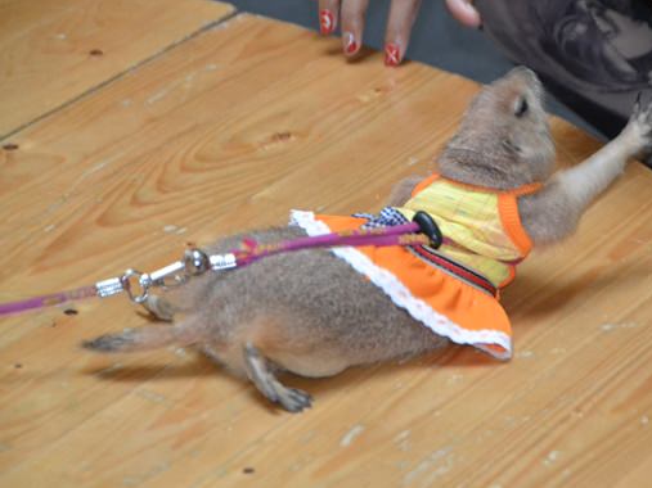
Width of the white lace trim please.
Answer: 8 mm.
What's the straight distance from the orange dress at (x=464, y=247) over to the metal leash clasp at (x=157, y=278)?
a: 104 mm
b: 234 mm
c: 351 mm
d: 156 mm
Answer: d
How much does the metal leash clasp measure along its longest side?
a: 605 mm
b: 281 mm
c: 131 mm
d: 61 mm
Answer: d
Need depth of the white lace trim from the camera.
a: 576 mm
b: 927 mm
Answer: b
